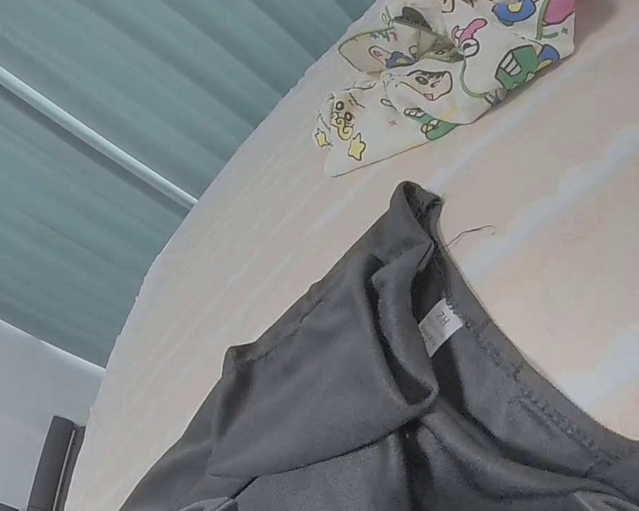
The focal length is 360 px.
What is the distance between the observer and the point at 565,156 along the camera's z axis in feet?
0.486

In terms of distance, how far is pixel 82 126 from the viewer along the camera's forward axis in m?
1.495

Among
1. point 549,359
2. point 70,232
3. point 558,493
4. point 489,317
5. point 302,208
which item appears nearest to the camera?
point 558,493

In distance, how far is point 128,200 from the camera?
1720 mm

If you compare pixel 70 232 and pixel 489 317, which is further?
pixel 70 232

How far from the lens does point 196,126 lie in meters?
1.559

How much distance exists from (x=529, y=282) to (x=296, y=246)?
22.7 centimetres

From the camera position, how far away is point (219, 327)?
1.235 ft

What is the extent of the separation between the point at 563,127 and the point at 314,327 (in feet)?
0.564

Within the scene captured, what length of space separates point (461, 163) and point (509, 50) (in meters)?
0.076

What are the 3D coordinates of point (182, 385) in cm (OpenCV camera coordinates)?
(-15.5, 13.7, 37.9)

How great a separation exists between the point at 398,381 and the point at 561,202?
105 millimetres

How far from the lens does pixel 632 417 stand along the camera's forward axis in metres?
0.071

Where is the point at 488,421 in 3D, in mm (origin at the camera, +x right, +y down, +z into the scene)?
(58, 57, 107)

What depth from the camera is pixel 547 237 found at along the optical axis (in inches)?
5.23

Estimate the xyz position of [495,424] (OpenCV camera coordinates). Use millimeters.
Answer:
(59, 57, 105)

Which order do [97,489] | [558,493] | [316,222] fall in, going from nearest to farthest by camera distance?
[558,493], [316,222], [97,489]

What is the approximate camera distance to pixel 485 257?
15.4cm

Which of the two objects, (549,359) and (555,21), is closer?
(549,359)

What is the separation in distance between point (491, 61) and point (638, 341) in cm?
18.0

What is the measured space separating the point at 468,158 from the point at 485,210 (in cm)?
5.1

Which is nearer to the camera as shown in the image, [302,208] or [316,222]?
[316,222]

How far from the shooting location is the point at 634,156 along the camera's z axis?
11.7 cm
